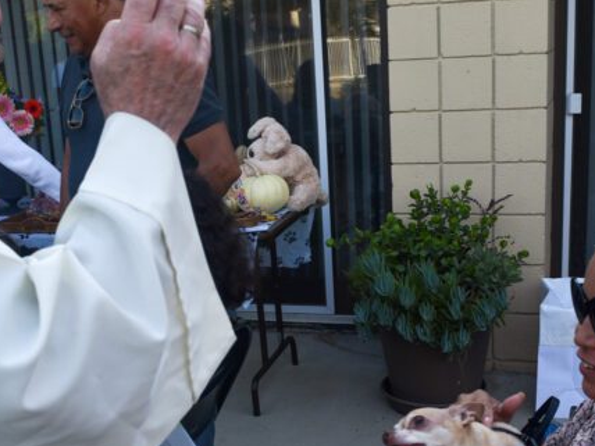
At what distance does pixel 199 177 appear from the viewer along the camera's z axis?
2.61 m

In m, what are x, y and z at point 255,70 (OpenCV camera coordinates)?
(-0.25, -0.90, 5.80)

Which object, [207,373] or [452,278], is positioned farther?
[452,278]

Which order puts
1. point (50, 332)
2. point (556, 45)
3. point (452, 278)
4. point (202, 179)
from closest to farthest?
point (50, 332)
point (202, 179)
point (452, 278)
point (556, 45)

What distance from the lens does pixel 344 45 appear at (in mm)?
5578

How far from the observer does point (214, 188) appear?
2737mm

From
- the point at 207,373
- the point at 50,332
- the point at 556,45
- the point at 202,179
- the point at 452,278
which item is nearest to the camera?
the point at 50,332

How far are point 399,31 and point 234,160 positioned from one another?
6.73 ft

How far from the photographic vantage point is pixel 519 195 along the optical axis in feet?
15.2

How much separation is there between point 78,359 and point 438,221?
3647mm

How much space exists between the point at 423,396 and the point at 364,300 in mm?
521

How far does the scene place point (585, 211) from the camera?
210 inches

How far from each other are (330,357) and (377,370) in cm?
34

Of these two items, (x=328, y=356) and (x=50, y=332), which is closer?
(x=50, y=332)

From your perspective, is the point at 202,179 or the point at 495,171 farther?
the point at 495,171

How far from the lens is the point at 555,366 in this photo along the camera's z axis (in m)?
4.08

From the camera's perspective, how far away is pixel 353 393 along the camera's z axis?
4.73 m

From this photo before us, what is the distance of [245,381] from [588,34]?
253 centimetres

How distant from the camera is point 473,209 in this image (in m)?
4.66

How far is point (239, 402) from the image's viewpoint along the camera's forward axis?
4.70 metres

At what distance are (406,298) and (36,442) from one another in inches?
133

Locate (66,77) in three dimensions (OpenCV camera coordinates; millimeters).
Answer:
(-765, -477, 3210)

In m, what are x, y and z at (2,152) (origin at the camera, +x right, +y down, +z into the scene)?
(-1.07, -0.25, 3.50)
